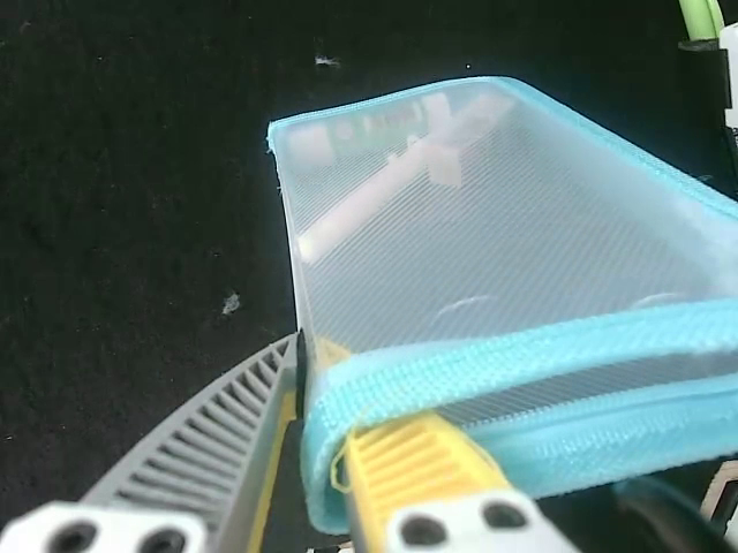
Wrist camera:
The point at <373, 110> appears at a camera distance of 25.7 centimeters.
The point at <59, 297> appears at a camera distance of 29.1 centimeters.
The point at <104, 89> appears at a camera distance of 28.5 centimeters.
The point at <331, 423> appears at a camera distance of 9.5 centimeters.
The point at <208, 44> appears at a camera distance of 28.1 centimeters.
